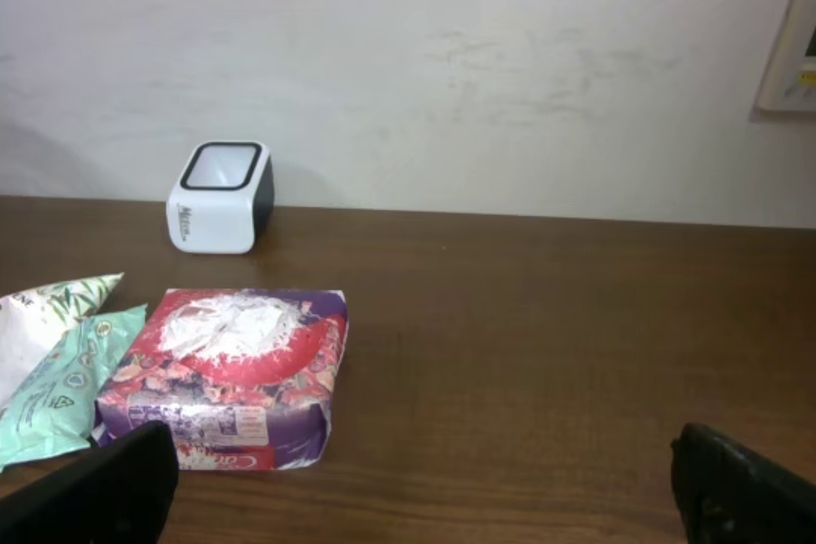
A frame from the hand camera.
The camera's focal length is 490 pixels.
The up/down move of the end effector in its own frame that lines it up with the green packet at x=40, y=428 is 12.3 cm down.
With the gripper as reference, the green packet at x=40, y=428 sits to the left.
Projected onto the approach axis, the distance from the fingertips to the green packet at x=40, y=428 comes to 13.8 cm.
